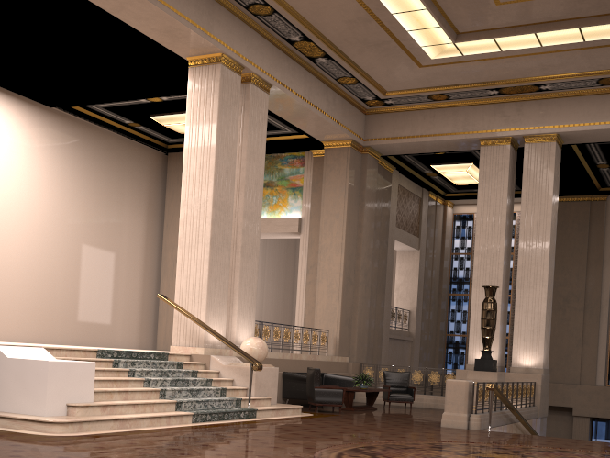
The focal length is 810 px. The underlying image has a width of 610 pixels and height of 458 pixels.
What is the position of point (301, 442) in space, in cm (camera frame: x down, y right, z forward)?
(257, -5, 950)

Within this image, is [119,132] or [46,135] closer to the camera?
[46,135]

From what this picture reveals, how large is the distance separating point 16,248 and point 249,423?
8.63 meters

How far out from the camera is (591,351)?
77.8 ft

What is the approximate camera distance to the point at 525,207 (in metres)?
18.6

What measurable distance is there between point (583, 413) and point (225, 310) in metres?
13.2

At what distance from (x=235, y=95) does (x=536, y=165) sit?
288 inches

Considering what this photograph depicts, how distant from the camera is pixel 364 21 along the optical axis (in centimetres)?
1575

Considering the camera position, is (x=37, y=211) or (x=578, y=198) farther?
(x=578, y=198)

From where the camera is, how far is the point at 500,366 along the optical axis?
60.4 feet

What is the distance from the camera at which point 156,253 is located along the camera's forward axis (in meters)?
22.3

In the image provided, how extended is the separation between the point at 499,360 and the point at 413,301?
6.21 m

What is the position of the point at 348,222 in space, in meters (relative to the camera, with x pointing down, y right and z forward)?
(-0.14, 1.05, 19.94)

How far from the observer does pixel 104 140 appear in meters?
20.6

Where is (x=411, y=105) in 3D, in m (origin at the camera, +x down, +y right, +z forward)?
(-2.93, 2.56, 20.08)

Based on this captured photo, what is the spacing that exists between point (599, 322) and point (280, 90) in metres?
12.8

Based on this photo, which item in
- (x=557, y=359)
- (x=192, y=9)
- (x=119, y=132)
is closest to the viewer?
(x=192, y=9)

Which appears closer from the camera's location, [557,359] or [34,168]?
[34,168]

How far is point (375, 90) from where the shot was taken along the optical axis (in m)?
19.2

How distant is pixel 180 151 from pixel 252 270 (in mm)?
7506

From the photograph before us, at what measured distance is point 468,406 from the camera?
13.2 meters

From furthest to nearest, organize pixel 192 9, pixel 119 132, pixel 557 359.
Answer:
pixel 557 359
pixel 119 132
pixel 192 9

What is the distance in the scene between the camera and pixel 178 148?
22.4 m
